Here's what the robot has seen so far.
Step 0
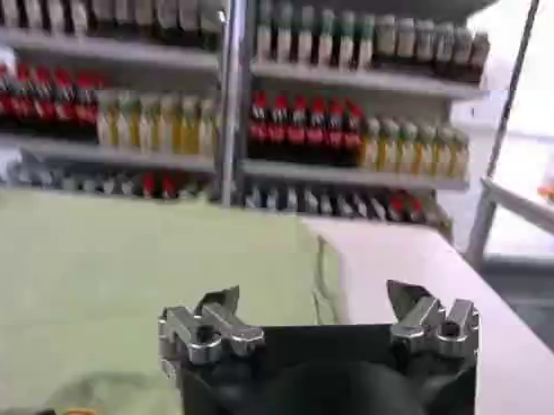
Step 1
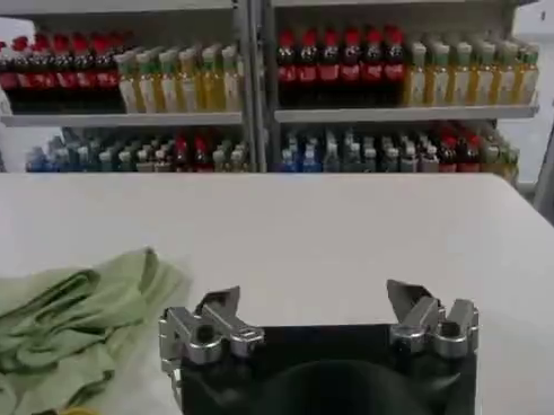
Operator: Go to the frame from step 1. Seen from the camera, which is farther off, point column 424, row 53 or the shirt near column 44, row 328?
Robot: Point column 424, row 53.
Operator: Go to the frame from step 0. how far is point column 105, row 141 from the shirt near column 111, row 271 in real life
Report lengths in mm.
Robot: 690 millimeters.
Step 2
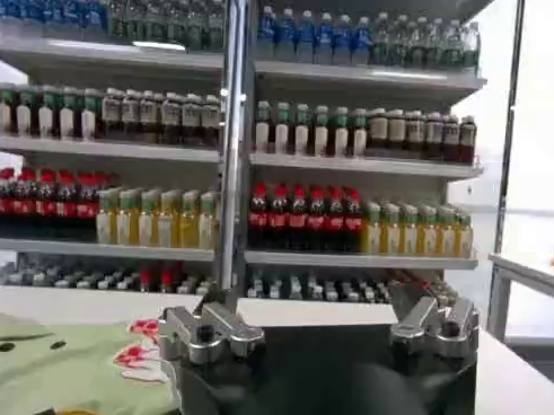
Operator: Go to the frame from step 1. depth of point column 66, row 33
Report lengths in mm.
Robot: 1574 millimeters.
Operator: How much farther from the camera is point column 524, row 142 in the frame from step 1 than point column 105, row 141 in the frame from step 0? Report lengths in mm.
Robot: 689 millimeters.
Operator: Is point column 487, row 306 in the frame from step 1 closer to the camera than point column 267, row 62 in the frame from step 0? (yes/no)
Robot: Yes.
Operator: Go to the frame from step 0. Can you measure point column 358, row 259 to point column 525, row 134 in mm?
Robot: 2118 millimeters.
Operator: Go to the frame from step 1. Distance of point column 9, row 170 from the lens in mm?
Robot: 2227 millimeters.
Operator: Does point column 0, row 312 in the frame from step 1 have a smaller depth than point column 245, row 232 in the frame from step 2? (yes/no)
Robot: Yes.
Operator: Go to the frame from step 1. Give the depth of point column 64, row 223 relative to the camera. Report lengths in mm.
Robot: 519 millimeters.
